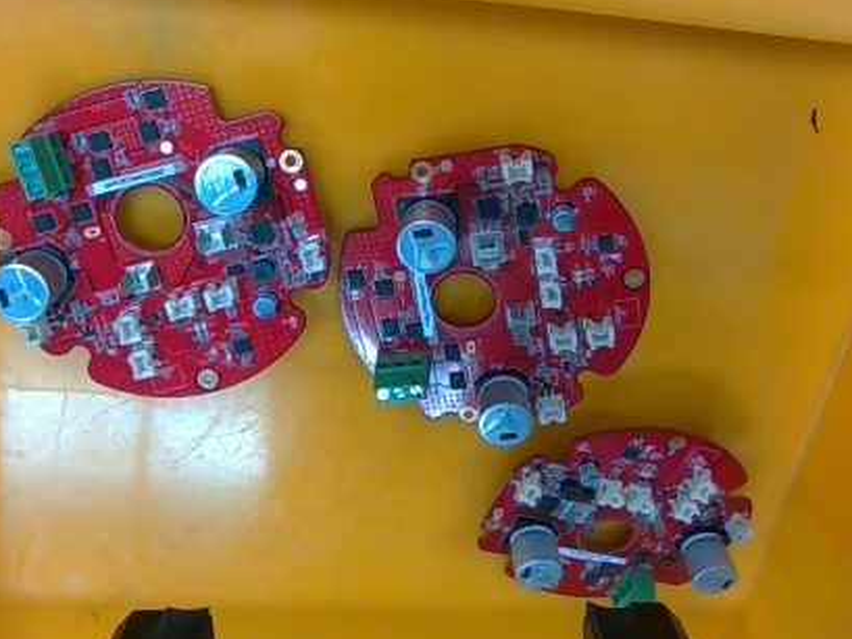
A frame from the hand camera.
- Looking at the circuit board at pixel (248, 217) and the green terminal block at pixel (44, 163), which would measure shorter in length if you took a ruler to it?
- the green terminal block
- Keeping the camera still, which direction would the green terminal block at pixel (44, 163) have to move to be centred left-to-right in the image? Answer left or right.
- right
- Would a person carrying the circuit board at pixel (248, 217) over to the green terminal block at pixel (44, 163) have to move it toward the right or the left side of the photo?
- left
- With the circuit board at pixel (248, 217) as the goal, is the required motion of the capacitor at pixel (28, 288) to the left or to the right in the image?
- right
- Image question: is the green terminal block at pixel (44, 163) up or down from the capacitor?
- up
